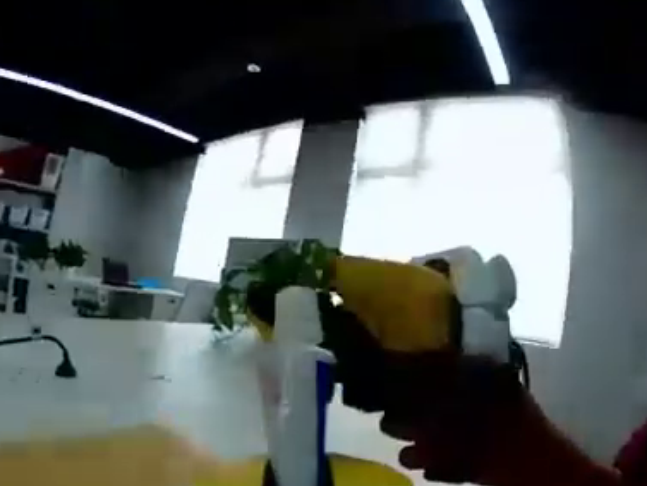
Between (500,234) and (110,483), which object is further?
(500,234)

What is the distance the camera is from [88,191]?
4255 mm

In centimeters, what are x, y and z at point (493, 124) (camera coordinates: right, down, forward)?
(138.0, -99.9, 259.9)

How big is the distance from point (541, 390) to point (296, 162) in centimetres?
295.9

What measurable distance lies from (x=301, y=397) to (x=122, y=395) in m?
0.435

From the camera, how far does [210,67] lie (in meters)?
3.279

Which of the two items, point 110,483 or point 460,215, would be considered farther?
point 460,215

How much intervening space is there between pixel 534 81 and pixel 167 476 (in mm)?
3348

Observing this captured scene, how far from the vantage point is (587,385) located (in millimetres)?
1757

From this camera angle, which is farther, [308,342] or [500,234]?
[500,234]

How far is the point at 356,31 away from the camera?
2.639 metres

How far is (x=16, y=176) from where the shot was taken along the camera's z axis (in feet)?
11.180

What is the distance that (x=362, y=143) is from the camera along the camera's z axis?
325.3cm

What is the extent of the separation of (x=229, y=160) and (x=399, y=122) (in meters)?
2.144

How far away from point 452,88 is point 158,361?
3138mm

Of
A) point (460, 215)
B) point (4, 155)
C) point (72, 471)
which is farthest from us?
point (4, 155)

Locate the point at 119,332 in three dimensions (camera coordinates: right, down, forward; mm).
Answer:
(-545, 225, 831)

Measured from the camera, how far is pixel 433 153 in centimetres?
284.0

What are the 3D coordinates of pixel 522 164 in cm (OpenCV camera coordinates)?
(150.9, -64.9, 240.5)

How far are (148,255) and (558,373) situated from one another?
192.13 inches

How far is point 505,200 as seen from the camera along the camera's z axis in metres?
2.426

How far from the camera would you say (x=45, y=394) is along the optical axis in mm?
318

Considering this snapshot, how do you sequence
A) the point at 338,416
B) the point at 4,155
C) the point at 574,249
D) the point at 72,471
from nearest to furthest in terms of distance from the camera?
the point at 72,471
the point at 338,416
the point at 574,249
the point at 4,155
